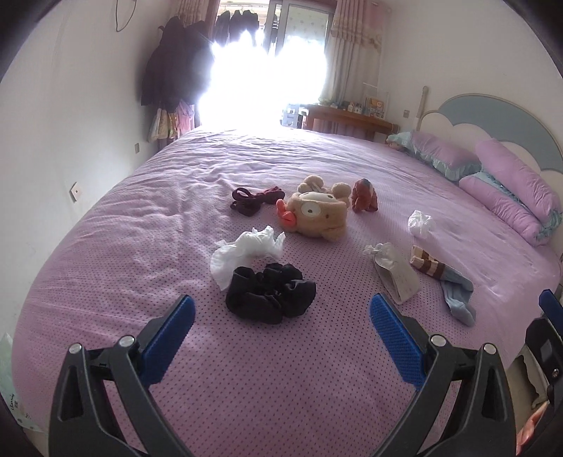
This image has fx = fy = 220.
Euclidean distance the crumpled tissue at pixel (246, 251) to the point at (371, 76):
2885 mm
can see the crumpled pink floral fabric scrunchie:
no
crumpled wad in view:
yes
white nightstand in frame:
no
